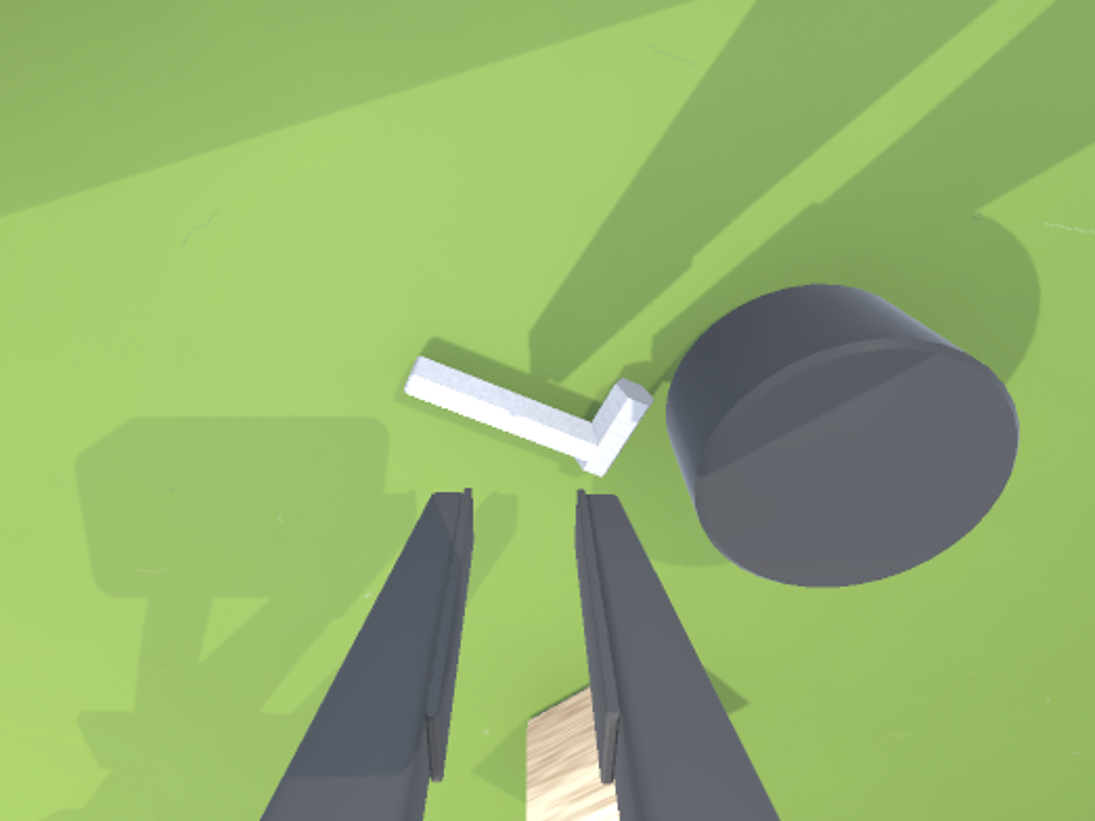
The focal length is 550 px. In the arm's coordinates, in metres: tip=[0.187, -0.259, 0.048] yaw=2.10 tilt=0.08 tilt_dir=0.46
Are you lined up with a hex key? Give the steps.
Hex key: pixel (537, 415)
Going straight down, the gripper lands at: (525, 437)
Gap right in the picture ≈ 0.002 m
Gap up in the picture ≈ 0.006 m
Picture right, in the arm's axes = (cos(yaw), sin(yaw)) = (cos(2.10), sin(2.10)) = (-0.505, 0.863)
Picture up, in the arm's axes = (-sin(yaw), cos(yaw)) = (-0.863, -0.505)
Move = gap right · picture right + gap up · picture up = 0.002 · (-0.505, 0.863) + 0.006 · (-0.863, -0.505) = (-0.006, -0.001) m
New position = tip + move = (0.187, -0.259) + (-0.006, -0.001) = (0.181, -0.260) m
Length of the move = √((-0.006)² + (-0.001)²) = 0.006 m
Lined up (within 0.02 m)? 0.006 < 0.02, so yes
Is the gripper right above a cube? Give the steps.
Cube: pixel (572, 796)
Going straight down, the gripper lands at: (525, 437)
Gap right in the picture ≈ 0.013 m
Gap up in the picture ≈ -0.093 m
Picture right, in the arm's axes = (cos(yaw), sin(yaw)) = (cos(2.10), sin(2.10)) = (-0.505, 0.863)
Picture up, in the arm's axes = (-sin(yaw), cos(yaw)) = (-0.863, -0.505)
Move = gap right · picture right + gap up · picture up = 0.013 · (-0.505, 0.863) + (-0.093) · (-0.863, -0.505) = (0.074, 0.058) m
New position = tip + move = (0.187, -0.259) + (0.074, 0.058) = (0.261, -0.201) m
Length of the move = √(0.074² + 0.058²) = 0.094 m
Lined up (within 0.02 m)? 0.094 ≥ 0.02, so no
